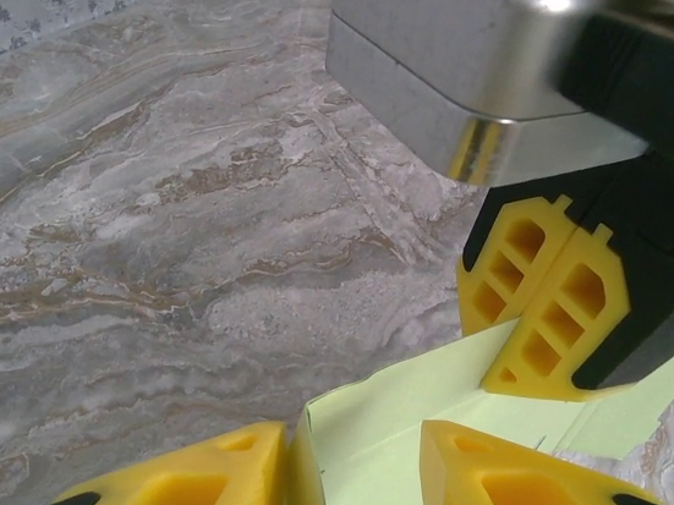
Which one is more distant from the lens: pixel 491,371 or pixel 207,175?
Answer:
pixel 207,175
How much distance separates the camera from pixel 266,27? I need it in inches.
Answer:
21.3
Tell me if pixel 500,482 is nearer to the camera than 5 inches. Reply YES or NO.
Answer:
YES
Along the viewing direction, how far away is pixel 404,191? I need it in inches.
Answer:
17.6
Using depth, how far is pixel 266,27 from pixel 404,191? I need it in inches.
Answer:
10.1
